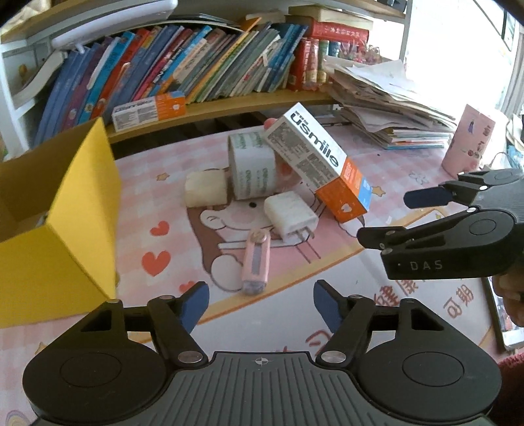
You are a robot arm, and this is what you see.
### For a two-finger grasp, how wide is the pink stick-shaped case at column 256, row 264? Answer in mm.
26 mm

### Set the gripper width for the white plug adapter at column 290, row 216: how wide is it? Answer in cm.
4.6 cm

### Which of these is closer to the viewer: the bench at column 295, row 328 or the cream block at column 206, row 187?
The bench

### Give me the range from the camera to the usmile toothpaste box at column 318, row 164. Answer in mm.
253 mm

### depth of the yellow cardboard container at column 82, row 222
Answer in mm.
171 mm

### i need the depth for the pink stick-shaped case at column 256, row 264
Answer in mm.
231 mm

